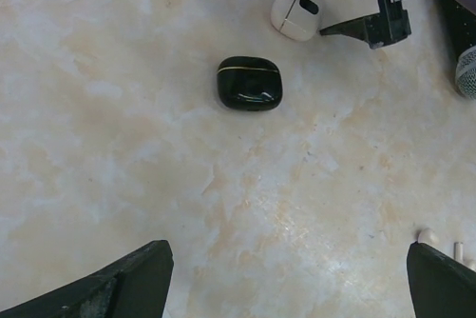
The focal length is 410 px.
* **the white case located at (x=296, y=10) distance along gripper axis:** 28.4 cm.
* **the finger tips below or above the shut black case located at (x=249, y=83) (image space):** Below.
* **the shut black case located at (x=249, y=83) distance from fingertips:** 21.1 cm.
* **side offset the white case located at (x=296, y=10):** Right 0.9 cm.
